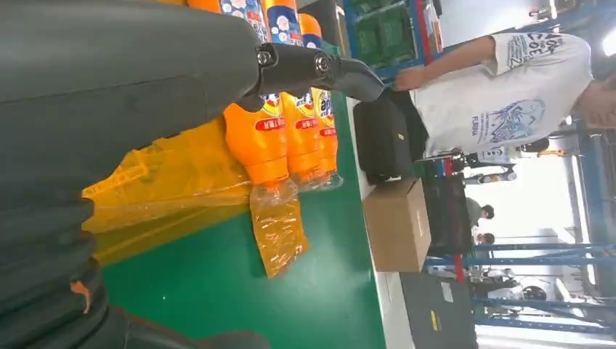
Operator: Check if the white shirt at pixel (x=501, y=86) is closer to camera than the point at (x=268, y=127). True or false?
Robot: false
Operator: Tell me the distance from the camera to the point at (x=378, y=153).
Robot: 86 cm
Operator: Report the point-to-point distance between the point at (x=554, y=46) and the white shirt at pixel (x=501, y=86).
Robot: 18 cm
